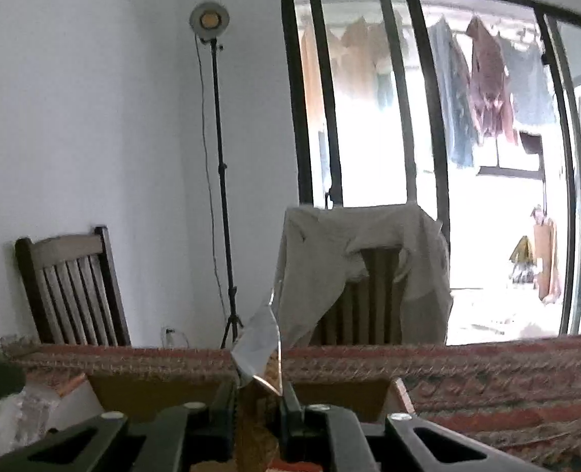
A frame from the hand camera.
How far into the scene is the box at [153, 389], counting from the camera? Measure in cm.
About 34.8 centimeters
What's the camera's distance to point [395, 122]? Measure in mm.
About 1998 millimeters
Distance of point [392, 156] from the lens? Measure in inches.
About 79.1 inches
